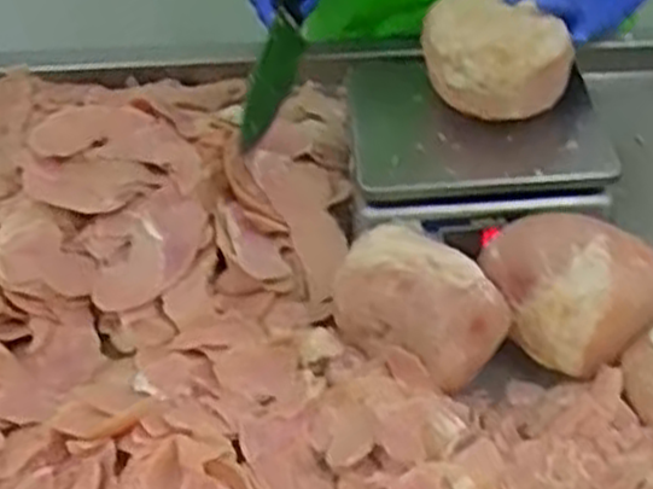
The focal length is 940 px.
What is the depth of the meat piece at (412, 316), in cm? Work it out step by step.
Opposite edges: (340, 265), (500, 345)
True size ≈ 13.8 cm
Size in pixels = sqrt((500 - 340)^2 + (345 - 265)^2) = 179 px
Depth = focal length * true size / size in pixels = 940 * 13.8 / 179 = 72.5 cm
